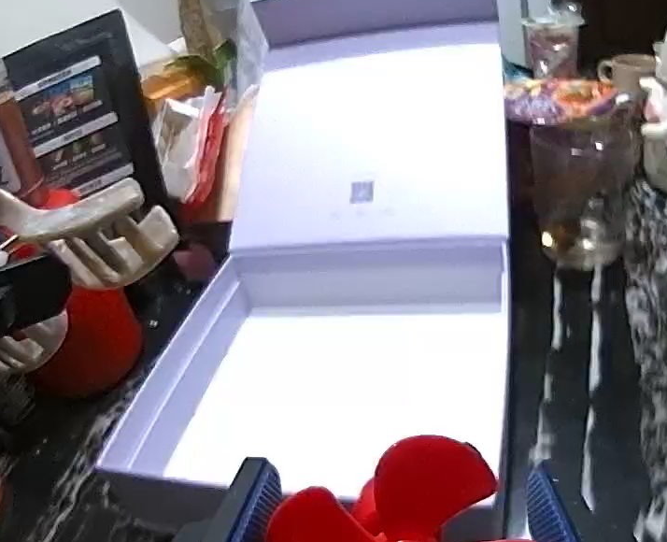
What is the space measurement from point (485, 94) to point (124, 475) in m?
0.38

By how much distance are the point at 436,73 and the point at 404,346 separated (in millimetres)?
233

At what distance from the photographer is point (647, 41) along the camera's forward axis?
10.372 ft

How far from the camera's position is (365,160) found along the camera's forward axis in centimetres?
45.6

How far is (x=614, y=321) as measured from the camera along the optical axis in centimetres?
38.6

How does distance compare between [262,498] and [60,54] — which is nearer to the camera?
[262,498]

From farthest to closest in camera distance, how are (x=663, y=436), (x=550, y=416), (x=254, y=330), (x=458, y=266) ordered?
(x=254, y=330) > (x=458, y=266) > (x=550, y=416) > (x=663, y=436)

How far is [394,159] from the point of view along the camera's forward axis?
44.7 cm

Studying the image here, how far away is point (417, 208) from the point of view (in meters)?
0.43

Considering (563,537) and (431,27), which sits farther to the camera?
(431,27)

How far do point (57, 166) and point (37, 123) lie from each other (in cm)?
4.3

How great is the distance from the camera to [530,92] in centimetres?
54.2

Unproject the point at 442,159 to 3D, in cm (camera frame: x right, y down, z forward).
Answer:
(8.3, -8.7, 43.4)

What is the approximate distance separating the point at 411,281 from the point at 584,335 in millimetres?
136

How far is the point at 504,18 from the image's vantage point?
93.8 centimetres

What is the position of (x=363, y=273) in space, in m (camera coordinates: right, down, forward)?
(0.023, 0.002, 0.443)

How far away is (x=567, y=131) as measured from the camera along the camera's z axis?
43.5 cm
